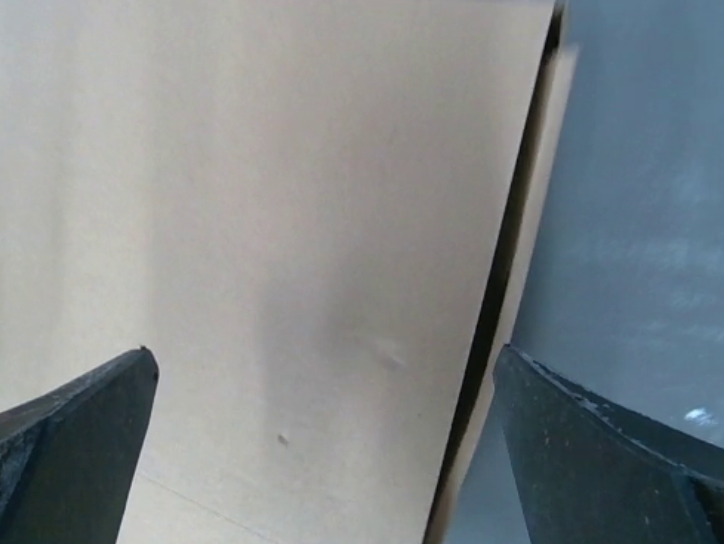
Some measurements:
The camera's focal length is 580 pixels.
[request] Do you think the point at (333, 479) or the point at (535, 389) is closer to the camera?
[reply] point at (535, 389)
[request] Do you think the point at (576, 442) or the point at (205, 243) is closer to the camera?
[reply] point at (576, 442)
[request] Compute the depth of the point at (237, 503) in camera coordinates. Give it in mm.
[reply] 198
[request] please estimate depth for the point at (128, 151)
Give it in mm.
[reply] 211
[request] Give the depth of the point at (243, 125) relative to the camera. Give it in mm.
[reply] 192
[request] I need the actual distance from the point at (333, 479) to the point at (535, 389), not the on-screen one. Give it in mm.
[reply] 85
